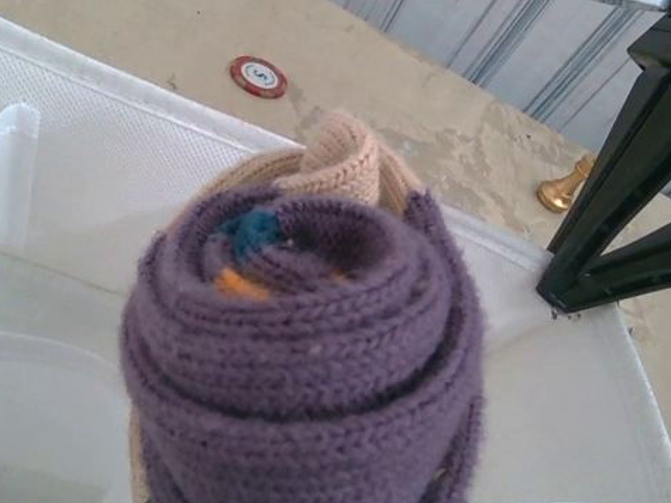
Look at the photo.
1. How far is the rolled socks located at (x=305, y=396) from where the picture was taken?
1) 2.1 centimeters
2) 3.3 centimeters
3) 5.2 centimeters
3)
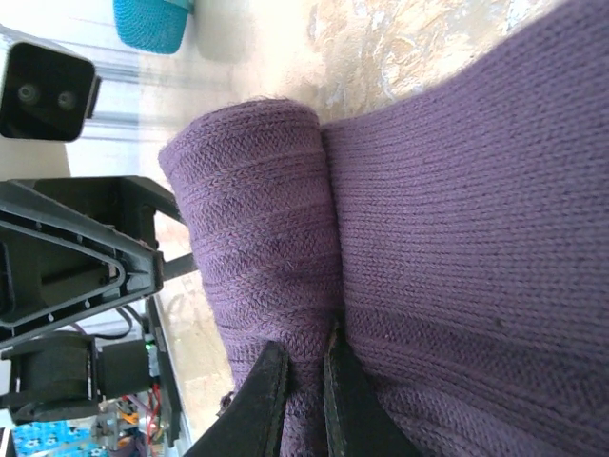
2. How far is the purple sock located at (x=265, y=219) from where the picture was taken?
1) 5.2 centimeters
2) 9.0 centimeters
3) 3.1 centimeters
2)
